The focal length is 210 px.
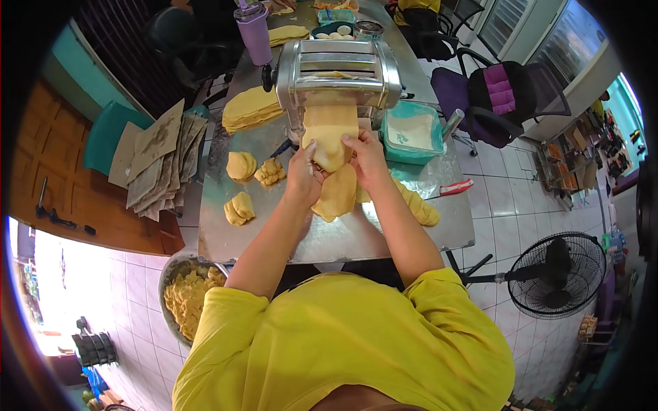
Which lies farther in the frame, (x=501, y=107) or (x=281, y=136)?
(x=501, y=107)

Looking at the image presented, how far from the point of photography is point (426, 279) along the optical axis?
0.297m

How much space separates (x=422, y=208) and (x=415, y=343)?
12.70 inches

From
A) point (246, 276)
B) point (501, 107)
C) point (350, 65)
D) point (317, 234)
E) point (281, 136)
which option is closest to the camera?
point (246, 276)

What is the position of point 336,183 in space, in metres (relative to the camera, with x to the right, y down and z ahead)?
(0.009, -0.052, 0.456)

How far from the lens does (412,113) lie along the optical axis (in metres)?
0.477

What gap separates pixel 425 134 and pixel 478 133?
57.9 cm

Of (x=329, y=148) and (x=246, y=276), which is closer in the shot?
(x=246, y=276)

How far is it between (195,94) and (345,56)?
1.613 metres

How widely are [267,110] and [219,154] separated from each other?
0.177 metres

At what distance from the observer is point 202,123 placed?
743 mm

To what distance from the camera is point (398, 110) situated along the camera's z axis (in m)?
0.472

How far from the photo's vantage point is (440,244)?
0.454m

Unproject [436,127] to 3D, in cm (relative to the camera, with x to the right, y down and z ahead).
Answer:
(25.5, -19.9, 44.7)

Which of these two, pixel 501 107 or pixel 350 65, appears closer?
pixel 350 65

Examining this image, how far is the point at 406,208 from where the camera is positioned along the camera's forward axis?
348 millimetres

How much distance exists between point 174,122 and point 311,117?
683mm

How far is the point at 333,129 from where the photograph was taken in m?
0.371

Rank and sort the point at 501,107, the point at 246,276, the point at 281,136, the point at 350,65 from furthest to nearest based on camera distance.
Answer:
the point at 501,107
the point at 281,136
the point at 350,65
the point at 246,276

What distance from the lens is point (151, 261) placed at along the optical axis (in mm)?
1003

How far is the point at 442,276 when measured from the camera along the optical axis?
0.291m

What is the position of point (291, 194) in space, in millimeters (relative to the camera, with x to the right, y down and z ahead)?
(-67, -22, 336)

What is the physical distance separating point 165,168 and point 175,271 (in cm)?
39.5
